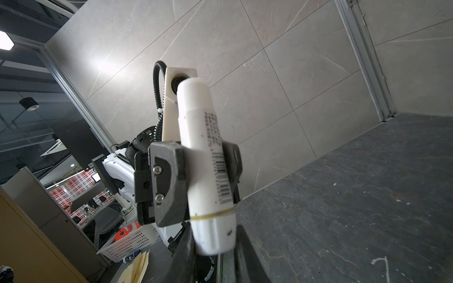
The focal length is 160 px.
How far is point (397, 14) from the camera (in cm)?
44.6
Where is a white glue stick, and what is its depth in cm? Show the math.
Location: (210, 197)
Opposite edges: (192, 77), (217, 253)
Span in pixels = √((217 − 192)² + (253 − 77)²) = 178 px
Real span ≈ 9.1 cm
Distance = focal length × real span ÷ span in pixels = 160 × 9.1 ÷ 178 = 8.2 cm
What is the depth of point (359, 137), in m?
0.559
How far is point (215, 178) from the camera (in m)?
0.082
